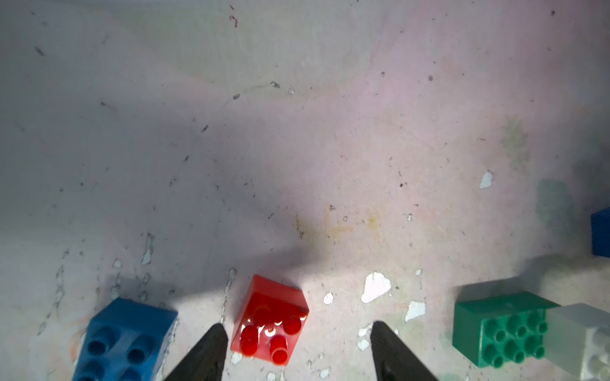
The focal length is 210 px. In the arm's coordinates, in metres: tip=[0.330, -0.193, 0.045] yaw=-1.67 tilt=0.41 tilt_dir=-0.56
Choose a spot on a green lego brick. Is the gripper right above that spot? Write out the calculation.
Green lego brick: at (500, 327)
Spot straight below the gripper: (293, 308)
Offset right in the picture ~ 0.129 m
Offset up in the picture ~ -0.025 m
Picture right, in the arm's axes = (cos(yaw), sin(yaw)) = (cos(-1.67), sin(-1.67)) = (-0.099, -0.995)
Picture up, in the arm's axes = (-sin(yaw), cos(yaw)) = (0.995, -0.099)
Move = offset right * picture right + offset up * picture up = 0.129 * (-0.099, -0.995) + (-0.025) * (0.995, -0.099) = (-0.038, -0.126) m
New position = tip + move = (0.330, -0.193) + (-0.038, -0.126) = (0.292, -0.319) m
Length of the move = sqrt((-0.038)**2 + (-0.126)**2) = 0.132 m
Lined up (within 0.02 m)? 0.132 >= 0.02, so no
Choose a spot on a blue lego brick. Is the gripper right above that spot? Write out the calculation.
Blue lego brick: at (130, 328)
Spot straight below the gripper: (293, 308)
Offset right in the picture ~ -0.075 m
Offset up in the picture ~ -0.002 m
Picture right, in the arm's axes = (cos(yaw), sin(yaw)) = (cos(-1.67), sin(-1.67)) = (-0.099, -0.995)
Picture up, in the arm's axes = (-sin(yaw), cos(yaw)) = (0.995, -0.099)
Move = offset right * picture right + offset up * picture up = -0.075 * (-0.099, -0.995) + (-0.002) * (0.995, -0.099) = (0.005, 0.075) m
New position = tip + move = (0.330, -0.193) + (0.005, 0.075) = (0.335, -0.118) m
Length of the move = sqrt(0.005**2 + 0.075**2) = 0.075 m
Lined up (within 0.02 m)? 0.075 >= 0.02, so no
